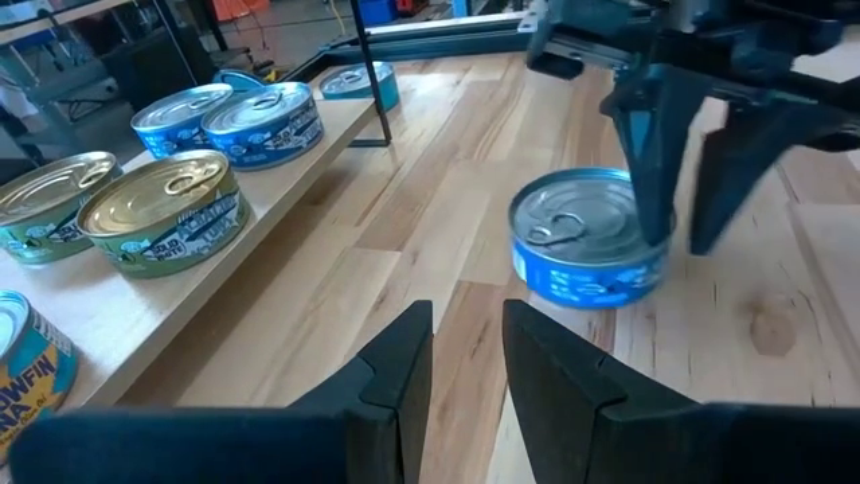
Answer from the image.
measured fingertip distance to the blue-labelled silver can (m): 0.127
